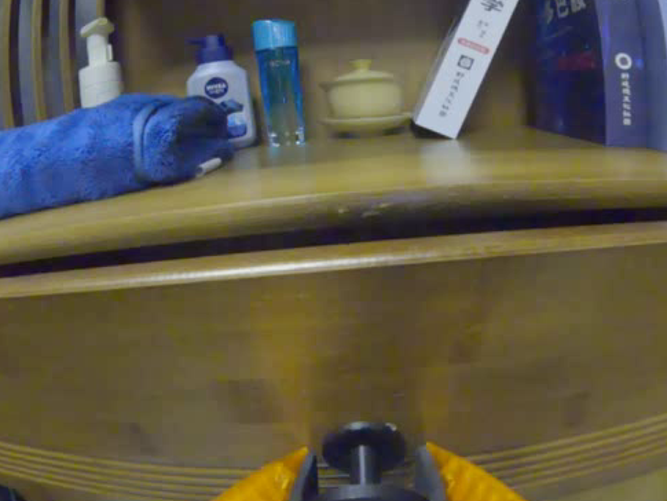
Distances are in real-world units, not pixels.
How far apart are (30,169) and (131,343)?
16.0 centimetres

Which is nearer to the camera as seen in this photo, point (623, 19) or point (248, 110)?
point (623, 19)

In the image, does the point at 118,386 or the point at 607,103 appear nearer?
the point at 118,386

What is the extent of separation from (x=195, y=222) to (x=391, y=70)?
15.19 inches

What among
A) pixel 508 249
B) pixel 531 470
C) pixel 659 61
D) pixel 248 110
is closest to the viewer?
pixel 508 249

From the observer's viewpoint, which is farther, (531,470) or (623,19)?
(623,19)

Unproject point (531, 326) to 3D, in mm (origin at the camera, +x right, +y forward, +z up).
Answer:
(58, 122, -25)

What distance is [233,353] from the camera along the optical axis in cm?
12.7

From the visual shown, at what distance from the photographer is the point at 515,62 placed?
428 millimetres

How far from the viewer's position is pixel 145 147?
21.5 centimetres

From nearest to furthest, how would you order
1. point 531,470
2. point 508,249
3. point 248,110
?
point 508,249 < point 531,470 < point 248,110

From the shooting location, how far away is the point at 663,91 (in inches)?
8.62

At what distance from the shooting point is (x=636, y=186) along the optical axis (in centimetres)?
14.8

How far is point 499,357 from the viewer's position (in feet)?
0.413

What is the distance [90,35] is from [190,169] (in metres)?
0.275

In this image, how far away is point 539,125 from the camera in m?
0.400

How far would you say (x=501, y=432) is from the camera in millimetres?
137

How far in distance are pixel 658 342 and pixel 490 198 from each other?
0.276 feet

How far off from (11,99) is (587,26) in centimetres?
44.4

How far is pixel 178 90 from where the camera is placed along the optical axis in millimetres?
466

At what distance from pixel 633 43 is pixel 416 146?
0.598 feet

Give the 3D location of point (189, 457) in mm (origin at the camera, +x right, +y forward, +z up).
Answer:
(-55, 144, -86)

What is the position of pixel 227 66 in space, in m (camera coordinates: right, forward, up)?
(-0.105, 0.396, 0.205)
